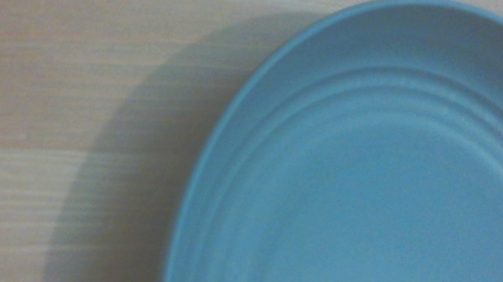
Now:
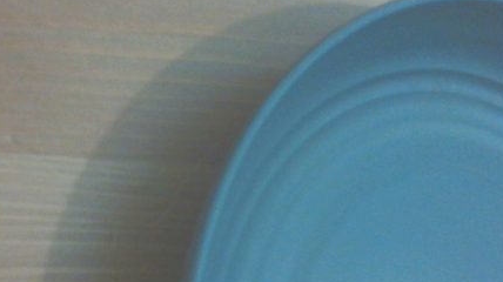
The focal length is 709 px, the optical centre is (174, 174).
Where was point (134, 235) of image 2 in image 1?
[128, 217]
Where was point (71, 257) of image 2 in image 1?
[75, 237]
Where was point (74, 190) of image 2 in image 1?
[77, 180]
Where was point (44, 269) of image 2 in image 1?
[53, 247]
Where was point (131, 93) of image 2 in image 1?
[123, 96]
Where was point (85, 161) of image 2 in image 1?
[85, 154]
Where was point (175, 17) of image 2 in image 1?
[161, 29]
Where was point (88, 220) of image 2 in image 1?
[89, 205]
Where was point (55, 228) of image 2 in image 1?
[62, 212]
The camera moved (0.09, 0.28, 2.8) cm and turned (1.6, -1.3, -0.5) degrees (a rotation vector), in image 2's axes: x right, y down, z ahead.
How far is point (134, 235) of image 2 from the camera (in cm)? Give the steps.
In image 1: (128, 217)
Lens distortion: small
With the camera's turn undone = (128, 217) rotated by (-1.6, 1.3, 0.5) degrees = (144, 237)
Parallax in x = 144 - 134 = 10 px
Pixels from centre = 144 - 174 = -30 px
Depth = (focal length * move right - pixels from centre * move ahead) / parallax = (709 * 0.09 - (-30) * 2.8) / 10 = (63.81 - (-84)) / 10 = 147.81 / 10 = 14.8 cm
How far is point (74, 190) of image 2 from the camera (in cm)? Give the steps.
In image 1: (77, 180)
Lens distortion: small
With the camera's turn undone = (77, 180) rotated by (-1.6, 1.3, 0.5) degrees = (93, 199)
Parallax in x = 93 - 74 = 19 px
Pixels from centre = 93 - 174 = -81 px
Depth = (focal length * move right - pixels from centre * move ahead) / parallax = (709 * 0.09 - (-81) * 2.8) / 19 = (63.81 - (-226.8)) / 19 = 290.61 / 19 = 15.3 cm
